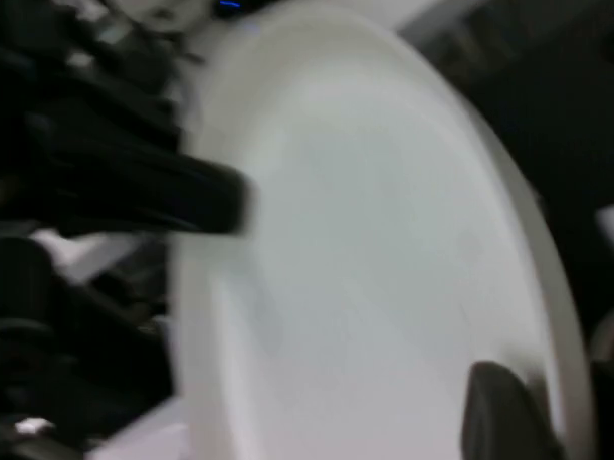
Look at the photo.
### Is the point at x=24, y=321 more distant from the camera than 20 cm?
Yes.

### Distance of the point at x=161, y=209 from camera < 10 cm?
No.

### What is the depth value of the point at x=491, y=104 (cm)?
60.3 cm.

### camera to the point at x=98, y=233 distance pls
(in cm)
22.5 cm.

